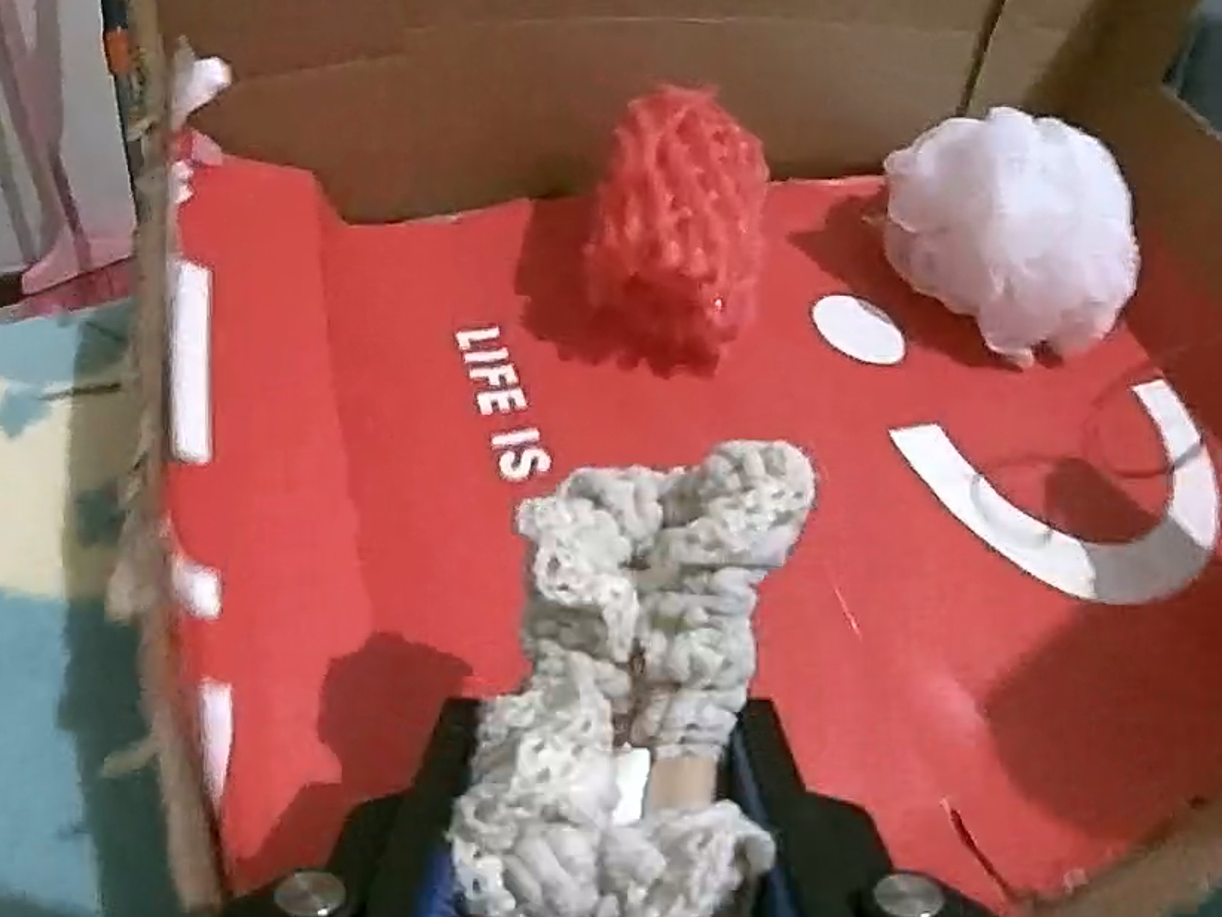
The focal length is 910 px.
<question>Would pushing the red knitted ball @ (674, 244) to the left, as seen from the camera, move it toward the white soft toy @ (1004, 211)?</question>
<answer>No.</answer>
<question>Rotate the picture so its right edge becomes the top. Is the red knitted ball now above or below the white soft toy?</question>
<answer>Below.</answer>
